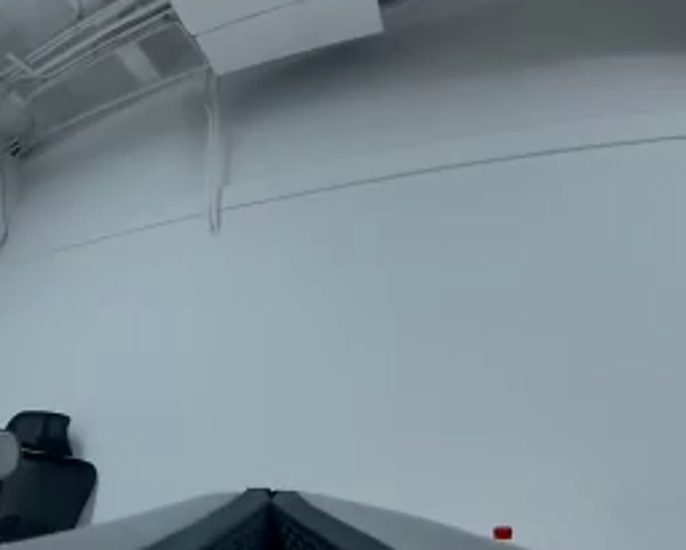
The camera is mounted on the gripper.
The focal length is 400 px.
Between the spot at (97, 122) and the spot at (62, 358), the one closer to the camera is the spot at (62, 358).
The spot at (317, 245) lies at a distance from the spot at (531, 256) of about 0.73m.
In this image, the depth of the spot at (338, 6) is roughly 1.53m.
